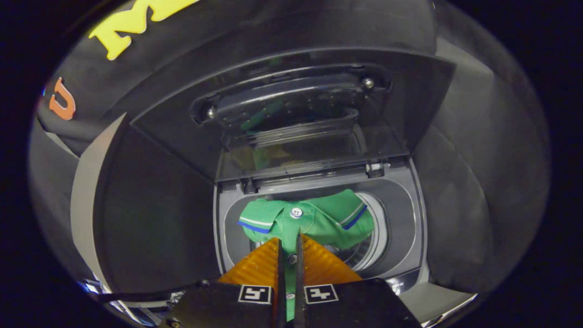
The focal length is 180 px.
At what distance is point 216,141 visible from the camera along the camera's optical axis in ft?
0.693

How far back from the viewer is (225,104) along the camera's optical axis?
15.3 centimetres

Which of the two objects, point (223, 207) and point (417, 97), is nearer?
point (417, 97)

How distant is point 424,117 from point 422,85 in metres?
0.065

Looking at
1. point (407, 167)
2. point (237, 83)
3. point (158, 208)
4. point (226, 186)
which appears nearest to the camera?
point (237, 83)

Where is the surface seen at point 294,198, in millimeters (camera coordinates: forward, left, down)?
(329, -6, 74)

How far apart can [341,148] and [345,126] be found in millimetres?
54

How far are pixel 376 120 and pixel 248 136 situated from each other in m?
0.156

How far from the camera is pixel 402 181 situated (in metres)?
0.257

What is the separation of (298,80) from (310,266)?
0.163 m

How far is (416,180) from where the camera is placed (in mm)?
240

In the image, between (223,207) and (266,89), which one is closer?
(266,89)

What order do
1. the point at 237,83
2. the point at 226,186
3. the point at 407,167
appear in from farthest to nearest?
1. the point at 226,186
2. the point at 407,167
3. the point at 237,83

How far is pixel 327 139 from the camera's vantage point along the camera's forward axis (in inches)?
8.67

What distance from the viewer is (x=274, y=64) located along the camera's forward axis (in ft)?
0.411

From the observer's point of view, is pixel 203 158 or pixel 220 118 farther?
pixel 203 158

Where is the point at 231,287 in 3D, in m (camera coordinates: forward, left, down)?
(0.059, 0.029, 0.066)

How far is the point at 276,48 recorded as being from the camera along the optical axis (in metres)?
0.113

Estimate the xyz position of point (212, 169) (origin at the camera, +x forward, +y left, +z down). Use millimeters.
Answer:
(288, 138, 11)

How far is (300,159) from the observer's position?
0.267m

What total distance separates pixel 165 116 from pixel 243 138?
0.104m

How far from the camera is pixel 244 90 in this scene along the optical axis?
144mm

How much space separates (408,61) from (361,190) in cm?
26.5
